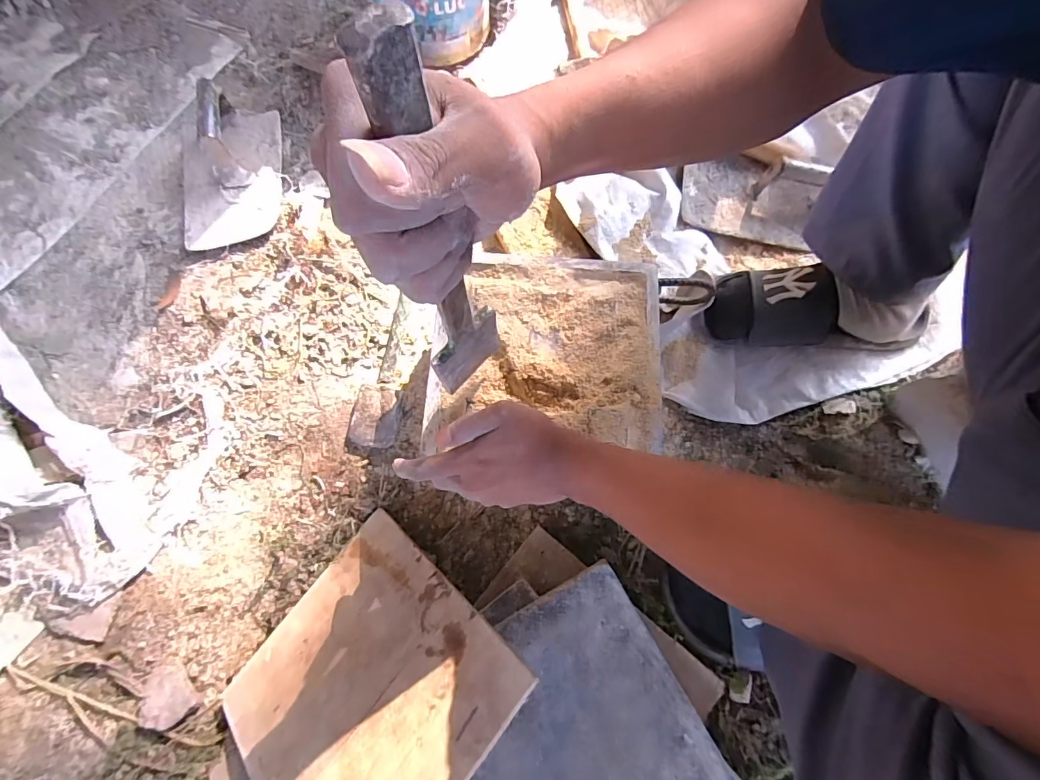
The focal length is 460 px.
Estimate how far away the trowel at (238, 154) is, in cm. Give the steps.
Edges: (204, 78), (204, 251)
True size ≈ 24.0 cm
Apparent size = 251 - 78 = 173 px
Depth = focal length · true size / apparent size = 460 · 24.0 / 173 = 63.8 cm
